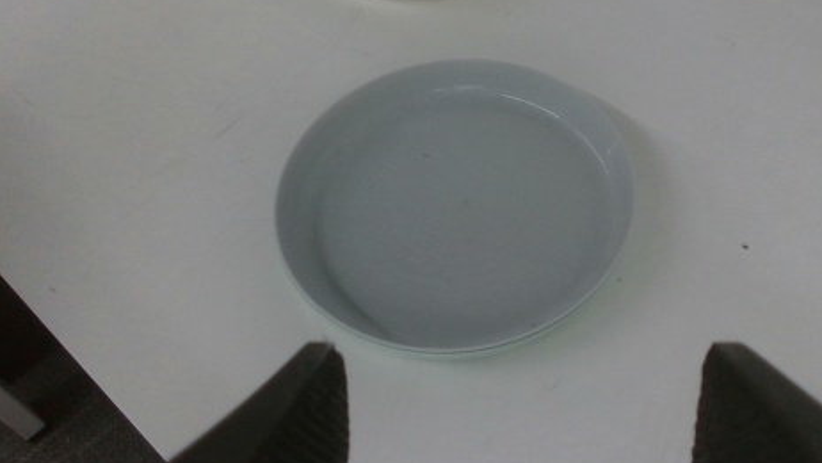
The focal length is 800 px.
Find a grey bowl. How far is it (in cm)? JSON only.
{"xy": [456, 191], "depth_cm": 43.2}
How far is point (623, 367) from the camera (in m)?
0.37
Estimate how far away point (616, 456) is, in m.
0.35
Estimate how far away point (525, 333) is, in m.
0.36
